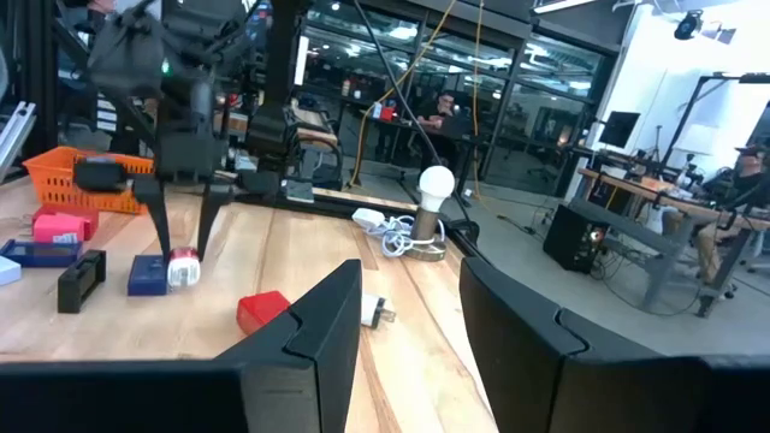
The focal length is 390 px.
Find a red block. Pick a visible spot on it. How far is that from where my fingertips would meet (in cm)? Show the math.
Where the fingertips would meet: pixel (422, 284), depth ≈ 10.9 cm
Red block: pixel (260, 307), depth ≈ 38.4 cm
Forward = object depth - fingertip depth = 38.4 - 10.9 = 27.5 cm
Right of the fingertips ≈ -13.2 cm
Down from the fingertips ≈ 6.9 cm
Distance = sqrt(forward^2 + right^2 + down^2) = sqrt(27.5^2 + (-13.2)^2 + 6.9^2) = 31.3 cm
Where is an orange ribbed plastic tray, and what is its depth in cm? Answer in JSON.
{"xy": [49, 167], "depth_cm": 51.8}
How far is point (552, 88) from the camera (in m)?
4.327
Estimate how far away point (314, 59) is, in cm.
382.0
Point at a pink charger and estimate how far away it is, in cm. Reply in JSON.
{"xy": [57, 229], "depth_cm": 42.5}
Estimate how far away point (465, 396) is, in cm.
37.0
